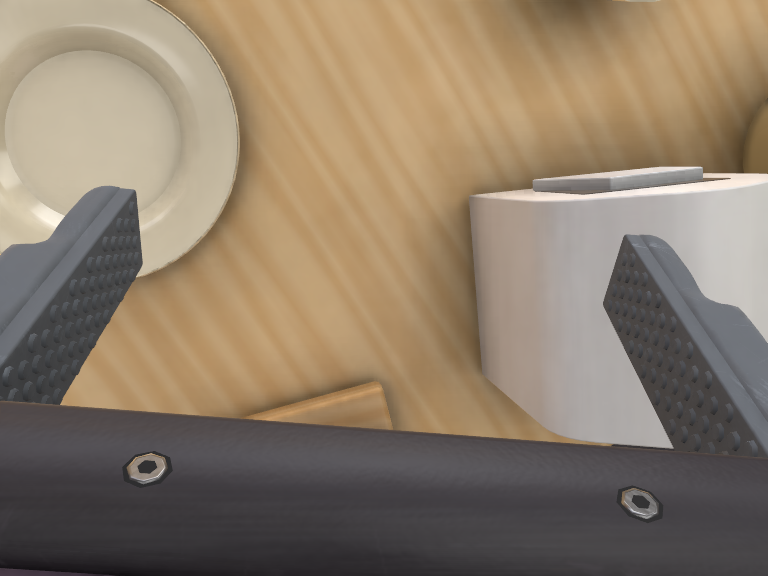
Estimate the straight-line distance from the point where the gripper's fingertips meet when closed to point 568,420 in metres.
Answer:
0.16

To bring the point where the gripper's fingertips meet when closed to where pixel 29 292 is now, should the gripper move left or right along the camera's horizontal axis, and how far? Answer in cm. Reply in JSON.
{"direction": "left", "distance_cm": 5.8}

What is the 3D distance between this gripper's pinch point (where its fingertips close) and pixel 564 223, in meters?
0.13

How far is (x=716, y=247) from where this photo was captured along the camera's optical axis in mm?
256

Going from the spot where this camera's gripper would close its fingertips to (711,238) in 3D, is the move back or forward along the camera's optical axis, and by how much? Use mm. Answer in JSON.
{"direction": "forward", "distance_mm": 91}

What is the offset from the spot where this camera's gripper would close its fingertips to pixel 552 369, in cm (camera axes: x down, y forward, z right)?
(4.3, 12.8, 7.2)

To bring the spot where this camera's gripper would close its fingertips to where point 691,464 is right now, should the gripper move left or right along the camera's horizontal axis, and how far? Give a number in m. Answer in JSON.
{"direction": "right", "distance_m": 0.035}

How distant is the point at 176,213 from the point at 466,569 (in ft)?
0.99

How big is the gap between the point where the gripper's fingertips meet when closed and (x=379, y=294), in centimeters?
21.1

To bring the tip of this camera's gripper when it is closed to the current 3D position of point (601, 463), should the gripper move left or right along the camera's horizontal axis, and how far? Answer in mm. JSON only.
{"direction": "right", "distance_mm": 25}

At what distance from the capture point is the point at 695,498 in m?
0.07

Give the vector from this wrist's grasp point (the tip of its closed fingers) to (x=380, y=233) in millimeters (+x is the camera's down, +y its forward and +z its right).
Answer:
(-20, 205, -1)

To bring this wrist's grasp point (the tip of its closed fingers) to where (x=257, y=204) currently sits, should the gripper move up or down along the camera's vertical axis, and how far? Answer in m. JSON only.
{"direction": "up", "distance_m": 0.034}

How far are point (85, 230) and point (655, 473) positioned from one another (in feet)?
0.37

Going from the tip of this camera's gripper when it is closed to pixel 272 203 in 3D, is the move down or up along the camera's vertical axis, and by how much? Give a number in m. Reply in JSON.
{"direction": "up", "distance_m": 0.034}

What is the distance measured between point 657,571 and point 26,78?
1.154 ft

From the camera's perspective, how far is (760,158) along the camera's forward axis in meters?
0.37

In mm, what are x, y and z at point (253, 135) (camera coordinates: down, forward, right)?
(-77, 352, -66)

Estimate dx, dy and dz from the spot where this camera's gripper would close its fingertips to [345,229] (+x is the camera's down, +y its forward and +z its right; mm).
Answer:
(-22, 202, -19)

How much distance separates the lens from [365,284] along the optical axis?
14.65 inches
